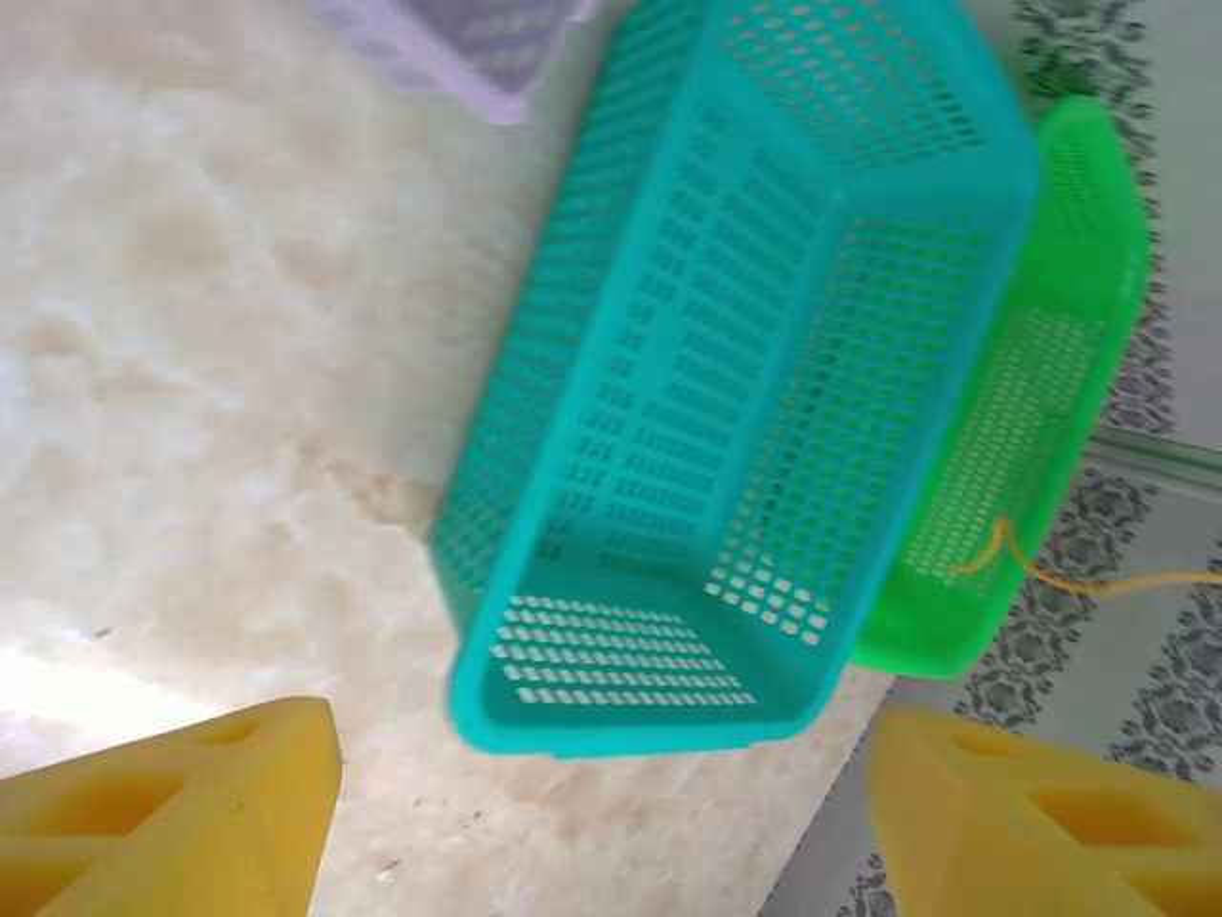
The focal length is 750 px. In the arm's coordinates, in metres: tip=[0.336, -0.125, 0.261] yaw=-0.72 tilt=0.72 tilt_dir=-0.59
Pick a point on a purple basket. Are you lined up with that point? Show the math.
Purple basket: at (482, 52)
Spot straight below the gripper: (156, 371)
Gap right in the picture ≈ 0.096 m
Gap up in the picture ≈ 0.103 m
Picture right, in the arm's axes = (cos(yaw), sin(yaw)) = (cos(-0.72), sin(-0.72)) = (0.752, -0.659)
Picture up, in the arm's axes = (-sin(yaw), cos(yaw)) = (0.659, 0.752)
Move = gap right × picture right + gap up × picture up = 0.096 × (0.752, -0.659) + 0.103 × (0.659, 0.752) = (0.140, 0.014) m
Goal = tip + move = (0.336, -0.125) + (0.140, 0.014) = (0.476, -0.111) m
Length of the move = √(0.140² + 0.014²) = 0.141 m
Lined up (within 0.02 m)? 0.141 ≥ 0.02, so no
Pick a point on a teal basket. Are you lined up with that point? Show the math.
Teal basket: at (791, 214)
Spot straight below the gripper: (156, 371)
Gap right in the picture ≈ 0.341 m
Gap up in the picture ≈ 0.045 m
Picture right, in the arm's axes = (cos(yaw), sin(yaw)) = (cos(-0.72), sin(-0.72)) = (0.752, -0.659)
Picture up, in the arm's axes = (-sin(yaw), cos(yaw)) = (0.659, 0.752)
Move = gap right × picture right + gap up × picture up = 0.341 × (0.752, -0.659) + 0.045 × (0.659, 0.752) = (0.286, -0.191) m
Goal = tip + move = (0.336, -0.125) + (0.286, -0.191) = (0.622, -0.316) m
Length of the move = √(0.286² + (-0.191)²) = 0.344 m
Lined up (within 0.02 m)? 0.344 ≥ 0.02, so no
